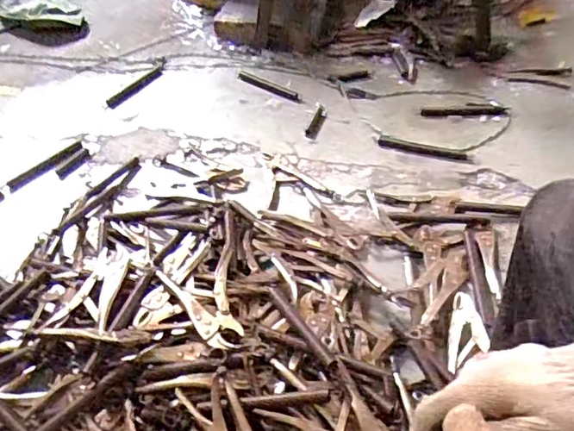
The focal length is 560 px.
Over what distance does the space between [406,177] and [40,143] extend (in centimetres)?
91.6

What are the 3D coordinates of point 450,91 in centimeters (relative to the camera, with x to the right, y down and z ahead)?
(41.4, -31.3, 141.6)

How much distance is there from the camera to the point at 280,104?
1438mm

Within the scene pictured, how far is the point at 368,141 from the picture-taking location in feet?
4.321

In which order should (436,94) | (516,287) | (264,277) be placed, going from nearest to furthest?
(516,287) < (264,277) < (436,94)

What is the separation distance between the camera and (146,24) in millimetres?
1797

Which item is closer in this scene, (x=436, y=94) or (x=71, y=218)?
(x=71, y=218)

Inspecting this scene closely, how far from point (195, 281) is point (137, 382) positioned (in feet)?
0.675

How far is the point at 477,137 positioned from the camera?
1.293m

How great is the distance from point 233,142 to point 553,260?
96.7cm

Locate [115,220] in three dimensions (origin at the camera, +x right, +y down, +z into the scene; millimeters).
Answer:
(-355, 10, 1161)

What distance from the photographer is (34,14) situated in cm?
182.9

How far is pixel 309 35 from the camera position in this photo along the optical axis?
160.8 centimetres

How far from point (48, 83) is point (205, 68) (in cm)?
46.5

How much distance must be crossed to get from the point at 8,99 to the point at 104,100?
29.2 centimetres

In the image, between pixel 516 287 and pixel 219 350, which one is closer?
pixel 516 287

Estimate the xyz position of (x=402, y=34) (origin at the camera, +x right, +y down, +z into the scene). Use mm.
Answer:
(333, -526, 1619)

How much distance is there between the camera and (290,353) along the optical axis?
0.852m

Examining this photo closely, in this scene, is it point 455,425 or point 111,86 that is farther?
point 111,86

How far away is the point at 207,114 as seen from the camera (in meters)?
1.463

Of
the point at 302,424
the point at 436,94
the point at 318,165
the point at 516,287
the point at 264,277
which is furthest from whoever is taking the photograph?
the point at 436,94

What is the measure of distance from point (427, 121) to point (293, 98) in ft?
1.171

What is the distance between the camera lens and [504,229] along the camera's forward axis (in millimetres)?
1090
